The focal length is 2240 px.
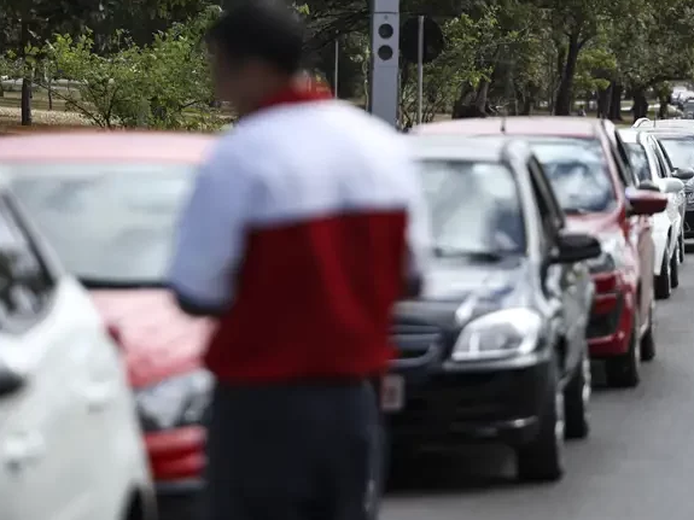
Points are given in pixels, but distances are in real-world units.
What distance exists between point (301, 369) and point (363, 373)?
0.15 m

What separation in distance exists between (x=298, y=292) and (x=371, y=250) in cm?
19

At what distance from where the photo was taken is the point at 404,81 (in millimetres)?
45331

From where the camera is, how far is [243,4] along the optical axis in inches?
191

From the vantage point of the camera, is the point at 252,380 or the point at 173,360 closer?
the point at 252,380

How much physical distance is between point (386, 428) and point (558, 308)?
1.17 meters

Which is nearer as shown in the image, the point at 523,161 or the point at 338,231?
the point at 338,231

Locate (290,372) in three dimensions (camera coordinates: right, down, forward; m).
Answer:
(-0.12, 0.24, 4.71)

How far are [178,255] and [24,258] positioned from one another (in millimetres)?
1080

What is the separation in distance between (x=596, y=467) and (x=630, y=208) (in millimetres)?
3858

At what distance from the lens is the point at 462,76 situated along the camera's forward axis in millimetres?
41691

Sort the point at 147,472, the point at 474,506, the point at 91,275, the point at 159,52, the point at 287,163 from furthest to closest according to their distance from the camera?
the point at 159,52, the point at 474,506, the point at 91,275, the point at 147,472, the point at 287,163

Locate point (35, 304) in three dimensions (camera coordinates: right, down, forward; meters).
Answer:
(-0.80, 0.11, 5.76)

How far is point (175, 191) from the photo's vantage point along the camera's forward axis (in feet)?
28.8

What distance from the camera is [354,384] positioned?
4.77 meters

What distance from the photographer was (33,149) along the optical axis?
29.2 feet

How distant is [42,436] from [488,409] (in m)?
4.72

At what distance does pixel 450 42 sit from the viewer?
1686 inches

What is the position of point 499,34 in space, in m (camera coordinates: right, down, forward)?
(3.48, -5.17, 51.17)

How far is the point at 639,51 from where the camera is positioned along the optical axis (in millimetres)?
70995

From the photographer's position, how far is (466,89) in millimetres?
52683

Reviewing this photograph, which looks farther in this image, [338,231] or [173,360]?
[173,360]

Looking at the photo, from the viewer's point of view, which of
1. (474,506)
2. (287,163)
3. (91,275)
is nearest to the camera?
(287,163)
